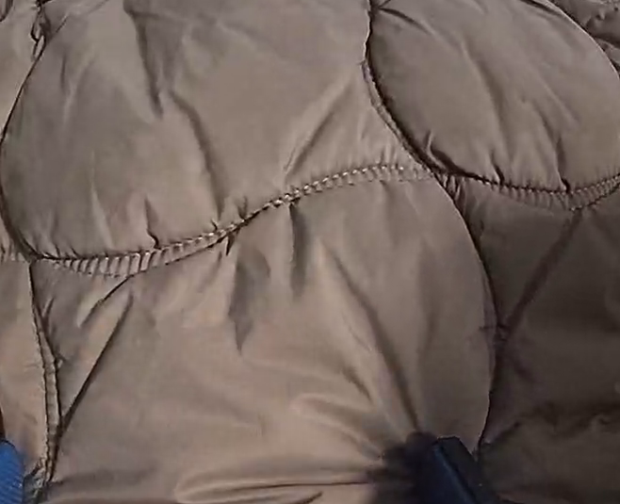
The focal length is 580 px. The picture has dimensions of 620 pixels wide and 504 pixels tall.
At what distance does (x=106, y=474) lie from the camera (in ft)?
0.279

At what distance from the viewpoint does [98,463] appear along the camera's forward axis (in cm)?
8.6

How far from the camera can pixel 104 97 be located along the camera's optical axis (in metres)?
0.110

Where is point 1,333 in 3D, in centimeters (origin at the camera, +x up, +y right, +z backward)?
(-1.5, -5.6, -9.4)

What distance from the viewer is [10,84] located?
119 mm

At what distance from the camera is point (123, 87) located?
0.111m

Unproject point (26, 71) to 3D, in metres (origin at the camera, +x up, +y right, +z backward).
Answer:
(0.044, -0.065, -0.120)

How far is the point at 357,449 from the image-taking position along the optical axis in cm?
9.5

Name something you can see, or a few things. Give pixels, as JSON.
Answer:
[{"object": "brown quilted puffer jacket", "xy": [227, 188]}]

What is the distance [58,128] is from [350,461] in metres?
0.085

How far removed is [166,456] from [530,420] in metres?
0.068

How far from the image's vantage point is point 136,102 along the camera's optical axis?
4.28 inches

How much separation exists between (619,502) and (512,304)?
0.044 metres

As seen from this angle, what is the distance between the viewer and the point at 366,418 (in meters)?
0.097
